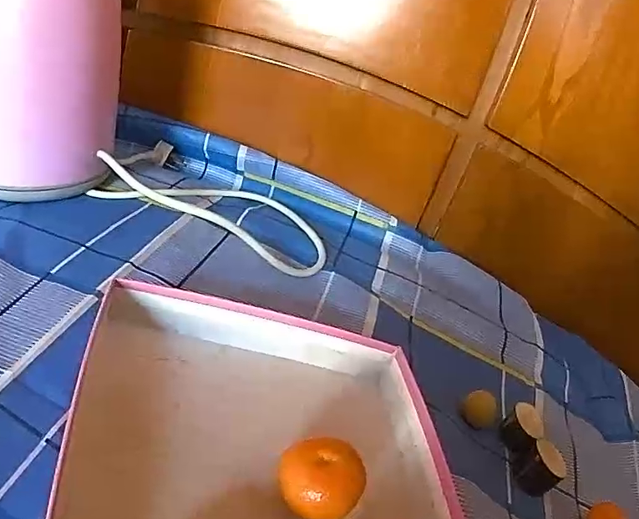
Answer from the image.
Could you estimate how far point 130,288 is from the camera? Report lengths in inches.
10.9 inches
So how far away from us is point 476,295 in this picture? Report lengths in inches.
20.3 inches
Point 195,472 nearer to the lens than point 21,18? Write 1 for yes and 0 for no.
1
